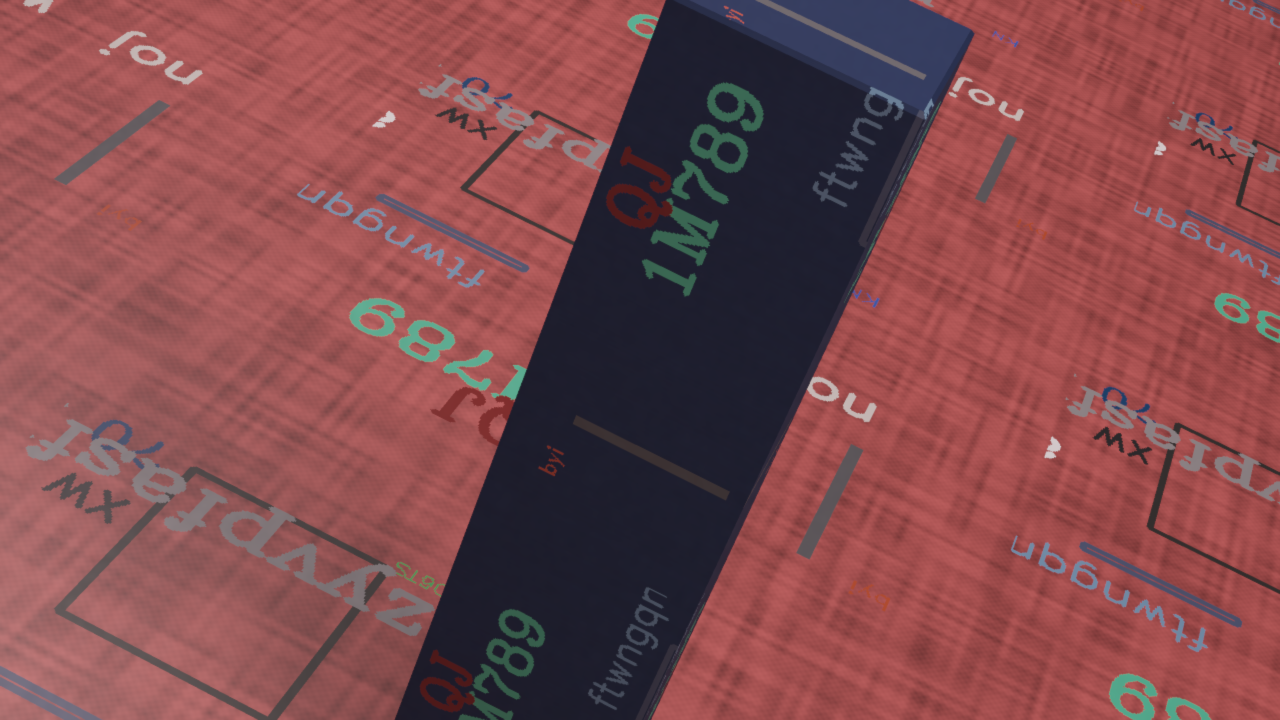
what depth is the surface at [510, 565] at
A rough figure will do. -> 42 cm
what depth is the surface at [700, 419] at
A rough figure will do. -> 39 cm
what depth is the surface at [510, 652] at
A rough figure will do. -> 43 cm
